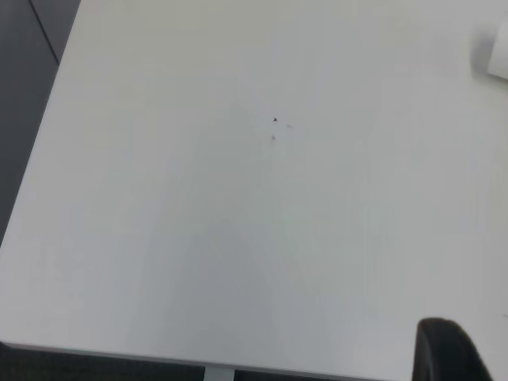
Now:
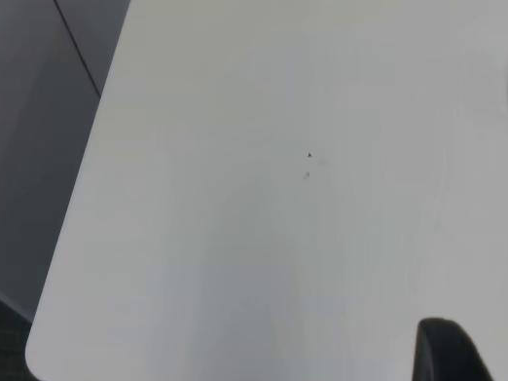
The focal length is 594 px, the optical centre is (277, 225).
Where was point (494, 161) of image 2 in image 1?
[458, 127]
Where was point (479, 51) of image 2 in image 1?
[443, 21]
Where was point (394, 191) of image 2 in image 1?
[360, 155]
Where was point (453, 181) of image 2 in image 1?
[418, 146]
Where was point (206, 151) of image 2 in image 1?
[172, 115]
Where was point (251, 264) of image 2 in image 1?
[218, 226]
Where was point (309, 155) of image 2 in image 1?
[275, 119]
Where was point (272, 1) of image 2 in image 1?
out of view
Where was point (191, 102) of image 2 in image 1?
[156, 66]
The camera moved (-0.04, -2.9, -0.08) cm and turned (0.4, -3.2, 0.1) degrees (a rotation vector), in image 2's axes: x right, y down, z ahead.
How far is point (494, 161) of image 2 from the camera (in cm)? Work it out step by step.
Match in image 1: (458, 127)
Lens distortion: small
With the camera's turn undone = (458, 127) rotated by (-0.4, 3.2, -0.1) degrees = (495, 129)
Disparity in y = 129 - 161 = -32 px
Pixels from centre = 129 - 225 = -96 px
Depth = (focal length * move down - pixels from centre * move ahead) / disparity = (594 * (-2.9) - (-96) * (-0.08)) / (-32) = (-1722.6 - 7.68) / (-32) = -1730.28 / (-32) = 54.1 cm
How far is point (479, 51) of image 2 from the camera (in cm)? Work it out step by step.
Match in image 1: (443, 21)
Lens distortion: small
With the camera's turn undone = (443, 21) rotated by (-0.4, 3.2, -0.1) degrees = (479, 22)
Disparity in y = 22 - 51 = -29 px
Pixels from centre = 22 - 225 = -203 px
Depth = (focal length * move down - pixels from centre * move ahead) / disparity = (594 * (-2.9) - (-203) * (-0.08)) / (-29) = (-1722.6 - 16.24) / (-29) = -1738.84 / (-29) = 60.0 cm
